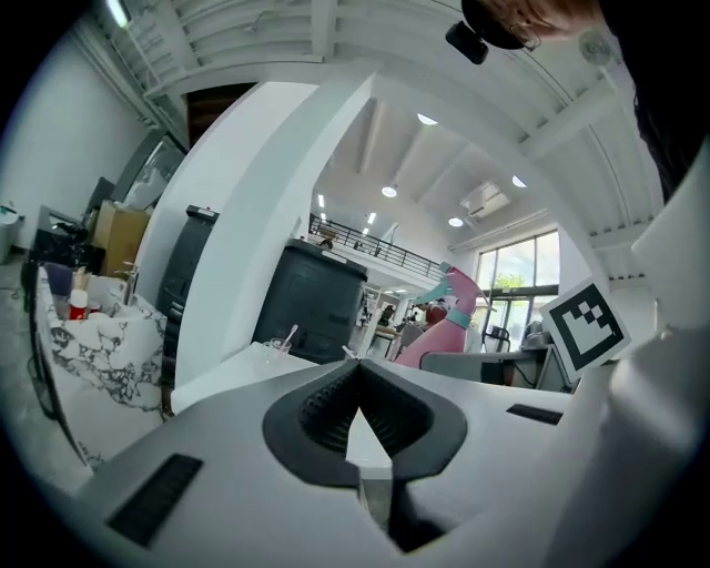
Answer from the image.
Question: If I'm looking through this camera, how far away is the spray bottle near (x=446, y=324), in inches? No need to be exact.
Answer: 7 in

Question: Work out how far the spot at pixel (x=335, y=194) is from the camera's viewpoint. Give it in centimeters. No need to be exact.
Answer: 645 cm

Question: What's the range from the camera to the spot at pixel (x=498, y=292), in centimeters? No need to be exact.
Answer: 514 cm

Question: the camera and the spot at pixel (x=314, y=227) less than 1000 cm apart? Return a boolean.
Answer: True

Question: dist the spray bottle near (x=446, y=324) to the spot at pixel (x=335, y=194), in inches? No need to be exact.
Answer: 288 in

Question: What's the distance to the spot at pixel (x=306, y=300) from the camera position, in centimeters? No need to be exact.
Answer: 84 cm

